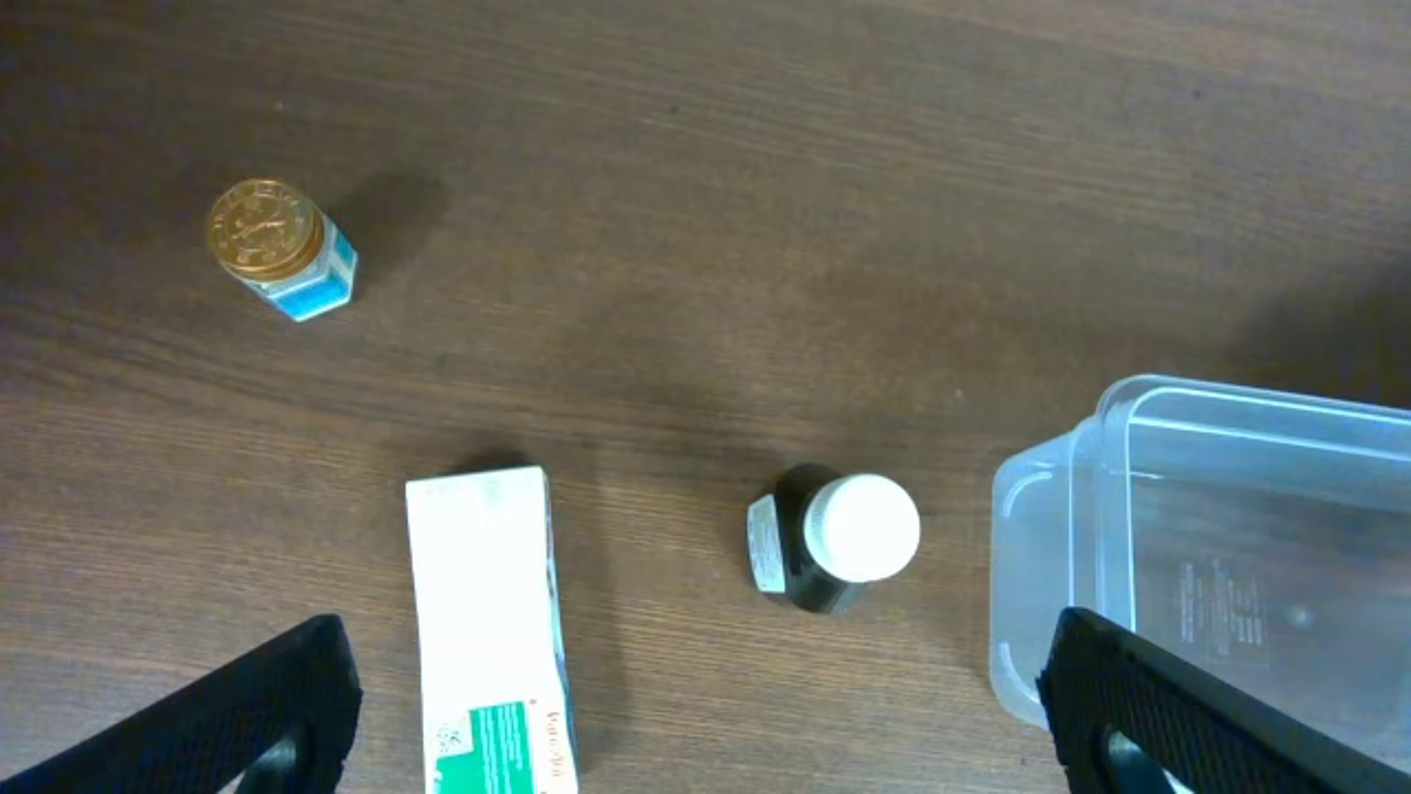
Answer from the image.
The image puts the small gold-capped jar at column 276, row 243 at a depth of 26.6cm.
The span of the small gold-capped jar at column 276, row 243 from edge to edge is 3.9cm.
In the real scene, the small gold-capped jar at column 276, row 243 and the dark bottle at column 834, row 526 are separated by 22.7cm, point to point.
